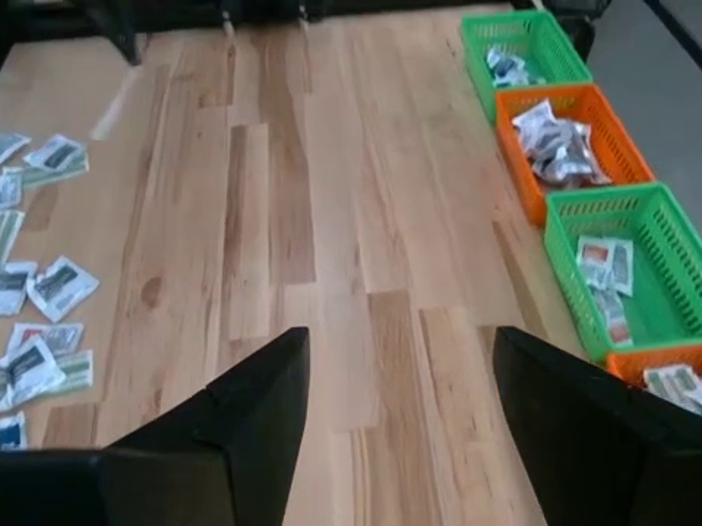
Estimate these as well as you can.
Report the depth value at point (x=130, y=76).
Approx. 0.627 metres.
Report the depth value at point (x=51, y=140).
Approx. 0.558 metres.
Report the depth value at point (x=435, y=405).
Approx. 0.372 metres.
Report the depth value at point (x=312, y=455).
Approx. 0.355 metres.
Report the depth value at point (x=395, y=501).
Approx. 0.334 metres.
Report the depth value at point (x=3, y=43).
Approx. 0.665 metres.
